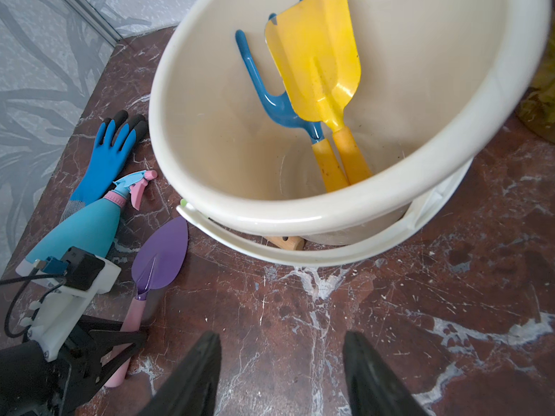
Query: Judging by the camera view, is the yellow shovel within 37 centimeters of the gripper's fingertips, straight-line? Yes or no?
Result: Yes
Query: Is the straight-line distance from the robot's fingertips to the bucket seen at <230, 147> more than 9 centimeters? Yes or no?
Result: Yes
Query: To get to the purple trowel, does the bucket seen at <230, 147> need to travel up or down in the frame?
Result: Down
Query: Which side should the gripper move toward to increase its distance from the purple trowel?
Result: Right
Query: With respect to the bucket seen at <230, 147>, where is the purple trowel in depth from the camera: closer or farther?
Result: Farther
